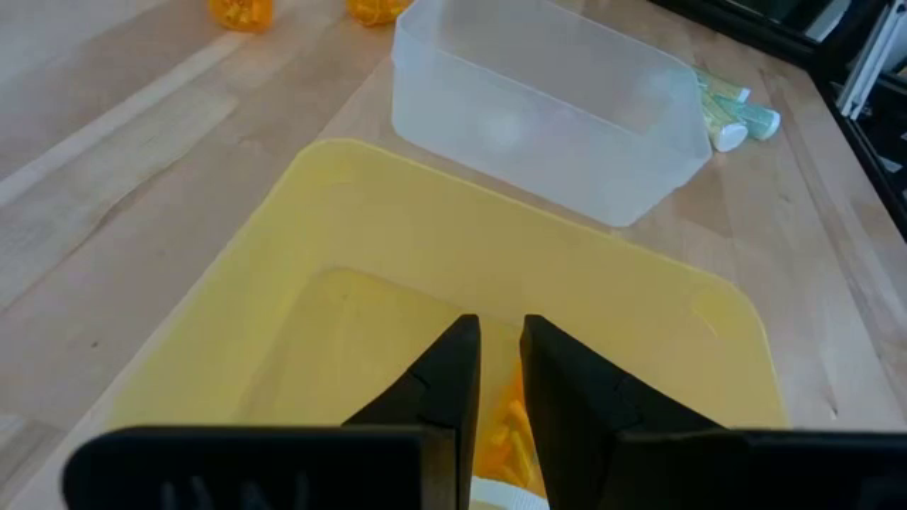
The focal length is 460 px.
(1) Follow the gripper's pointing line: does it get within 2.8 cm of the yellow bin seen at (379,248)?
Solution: no
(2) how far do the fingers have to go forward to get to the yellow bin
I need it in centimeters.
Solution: 10.5 cm
